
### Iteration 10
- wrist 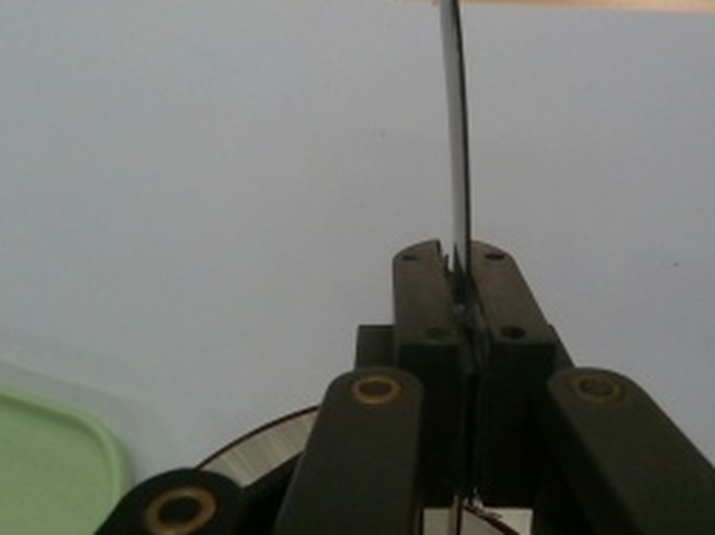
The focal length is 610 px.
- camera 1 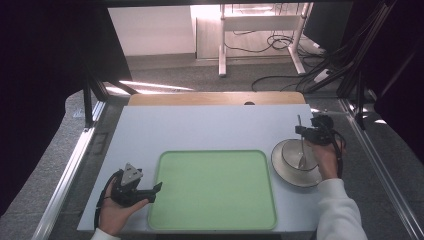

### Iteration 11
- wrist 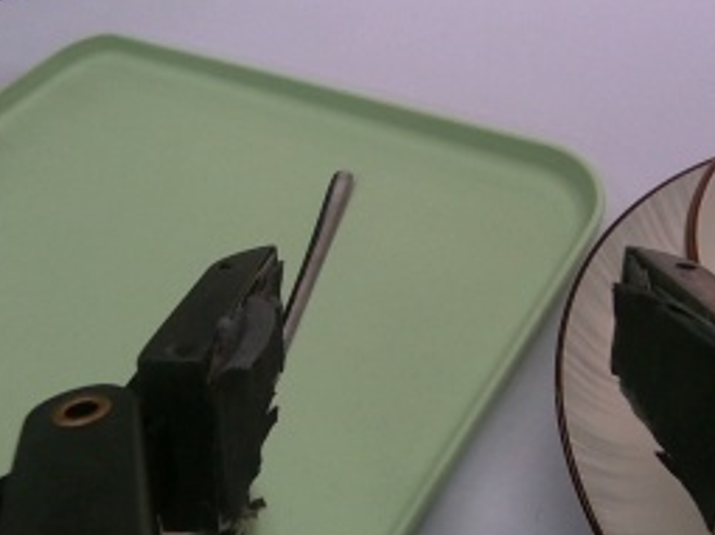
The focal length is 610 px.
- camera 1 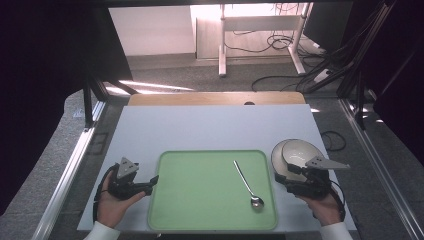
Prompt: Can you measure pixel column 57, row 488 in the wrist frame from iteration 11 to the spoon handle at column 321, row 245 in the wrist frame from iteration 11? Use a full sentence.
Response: The direct distance between pixel column 57, row 488 in the wrist frame from iteration 11 and the spoon handle at column 321, row 245 in the wrist frame from iteration 11 works out to 7.9 in.

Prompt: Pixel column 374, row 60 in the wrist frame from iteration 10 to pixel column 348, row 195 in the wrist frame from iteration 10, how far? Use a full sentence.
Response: The segment joining pixel column 374, row 60 in the wrist frame from iteration 10 and pixel column 348, row 195 in the wrist frame from iteration 10 has a length of 3.1 in.

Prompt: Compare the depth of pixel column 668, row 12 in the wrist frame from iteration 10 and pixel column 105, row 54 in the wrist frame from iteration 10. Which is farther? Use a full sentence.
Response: Between pixel column 668, row 12 in the wrist frame from iteration 10 and pixel column 105, row 54 in the wrist frame from iteration 10, the one lying at greater depth is pixel column 105, row 54 in the wrist frame from iteration 10.

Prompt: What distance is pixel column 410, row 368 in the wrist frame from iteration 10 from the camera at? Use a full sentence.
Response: The estimated depth of pixel column 410, row 368 in the wrist frame from iteration 10 from the camera is 3.2 in.

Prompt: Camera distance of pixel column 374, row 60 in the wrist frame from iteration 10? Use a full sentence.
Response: Along the camera's viewing axis, pixel column 374, row 60 in the wrist frame from iteration 10 is 11.2 in out.

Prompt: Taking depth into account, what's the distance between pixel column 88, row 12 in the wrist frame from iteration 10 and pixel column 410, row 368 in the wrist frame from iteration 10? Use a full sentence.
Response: The vector from pixel column 88, row 12 in the wrist frame from iteration 10 to pixel column 410, row 368 in the wrist frame from iteration 10 has a length of 14.2 in.

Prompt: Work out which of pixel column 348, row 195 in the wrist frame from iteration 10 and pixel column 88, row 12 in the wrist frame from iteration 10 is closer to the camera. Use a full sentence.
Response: In the depth comparison of pixel column 348, row 195 in the wrist frame from iteration 10 and pixel column 88, row 12 in the wrist frame from iteration 10, the closer one is pixel column 348, row 195 in the wrist frame from iteration 10.

